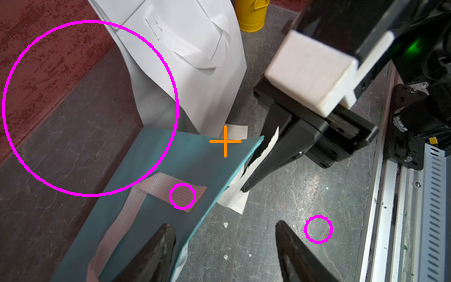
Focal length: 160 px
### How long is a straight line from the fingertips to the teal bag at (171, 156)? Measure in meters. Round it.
approximately 0.12 m

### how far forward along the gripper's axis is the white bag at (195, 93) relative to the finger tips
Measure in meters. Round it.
approximately 0.18 m

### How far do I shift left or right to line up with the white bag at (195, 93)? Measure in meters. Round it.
left: 0.04 m

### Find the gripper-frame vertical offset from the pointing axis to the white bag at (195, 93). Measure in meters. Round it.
up: 0.04 m

